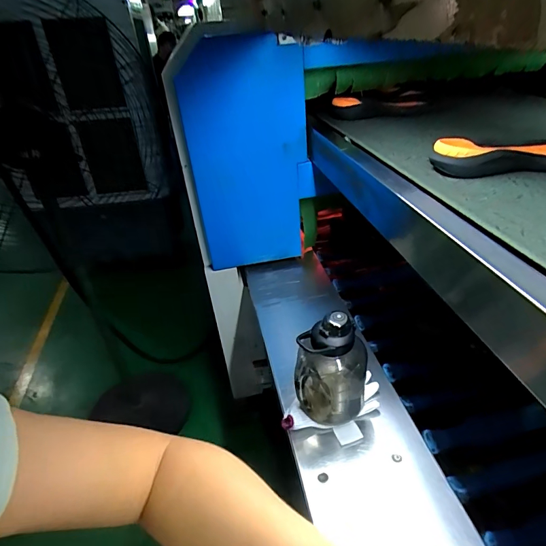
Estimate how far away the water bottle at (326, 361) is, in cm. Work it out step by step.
Edge pixels: (335, 310), (327, 425)
Real span ≈ 21.3 cm
Span in the image = √((335 - 327)² + (425 - 310)²) = 115 px
Focal length ≈ 390 px
Distance = focal length × real span / span in the image = 390 × 21.3 / 115 = 72.2 cm
